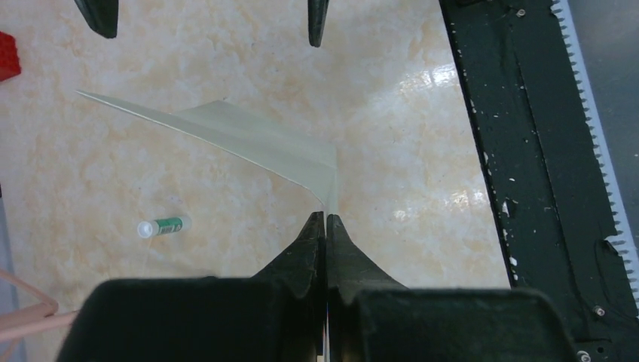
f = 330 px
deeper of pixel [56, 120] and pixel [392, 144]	Pixel [56, 120]
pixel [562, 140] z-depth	369 mm
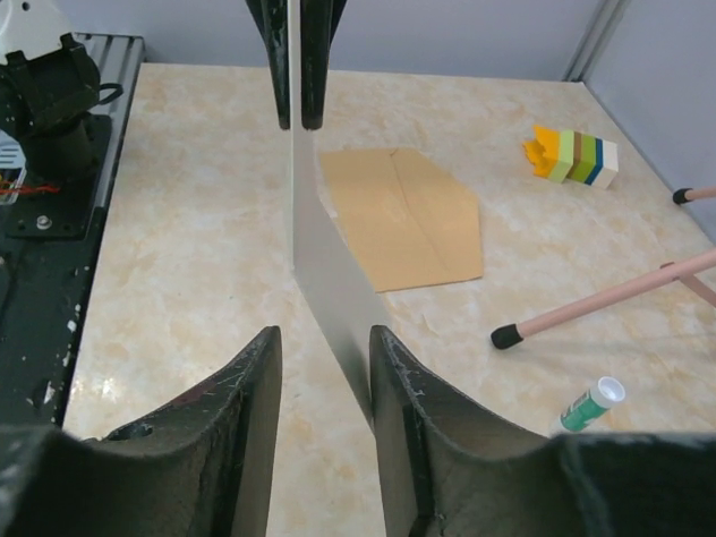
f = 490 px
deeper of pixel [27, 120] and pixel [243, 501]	Pixel [27, 120]
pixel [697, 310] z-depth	537 mm
